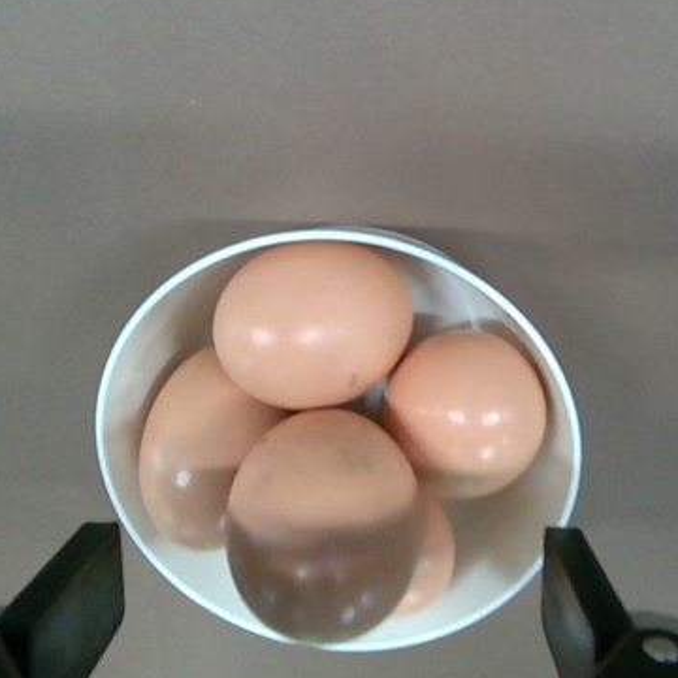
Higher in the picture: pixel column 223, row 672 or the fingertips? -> In the picture, the fingertips appear higher than pixel column 223, row 672.
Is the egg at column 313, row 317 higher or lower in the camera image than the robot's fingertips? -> In the camera image, the egg at column 313, row 317 appears higher than the robot's fingertips.
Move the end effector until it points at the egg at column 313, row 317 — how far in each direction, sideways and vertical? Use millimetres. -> 5 mm left and 51 mm up, roughly.
